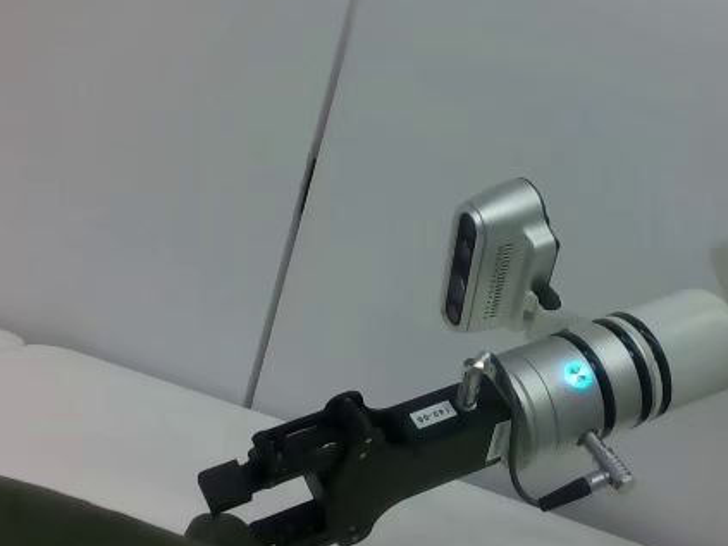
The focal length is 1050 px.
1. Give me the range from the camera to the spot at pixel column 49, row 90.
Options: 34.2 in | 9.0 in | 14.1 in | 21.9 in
34.2 in
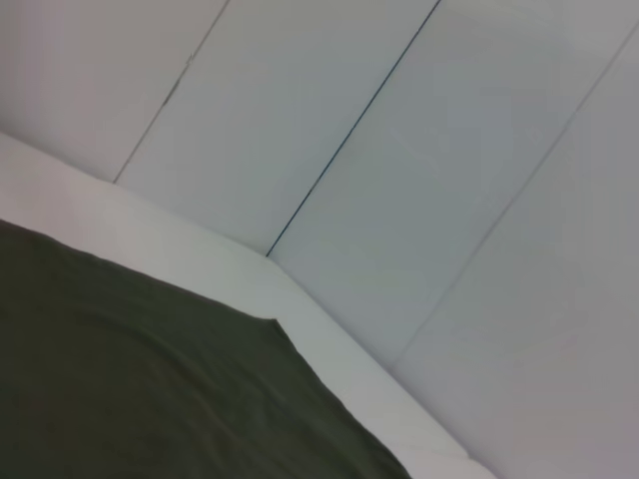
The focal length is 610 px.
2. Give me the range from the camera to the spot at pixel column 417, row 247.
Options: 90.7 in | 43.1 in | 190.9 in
43.1 in
